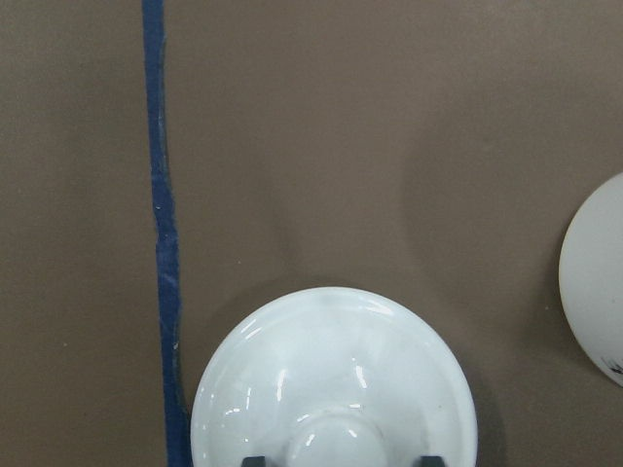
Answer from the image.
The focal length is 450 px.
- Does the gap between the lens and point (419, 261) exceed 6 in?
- yes
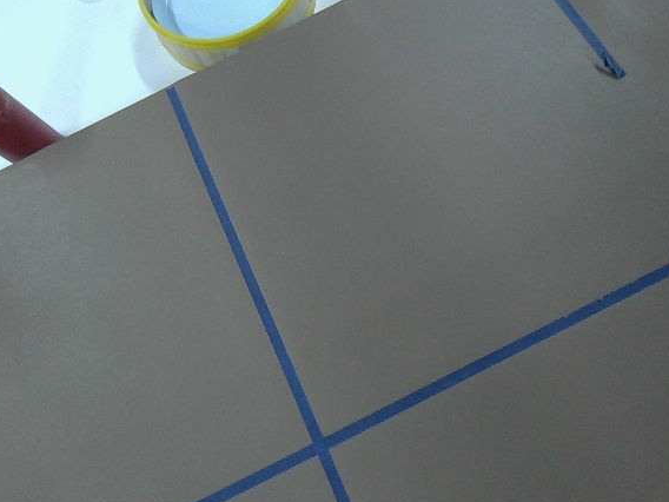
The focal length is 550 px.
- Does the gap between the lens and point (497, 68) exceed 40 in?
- no
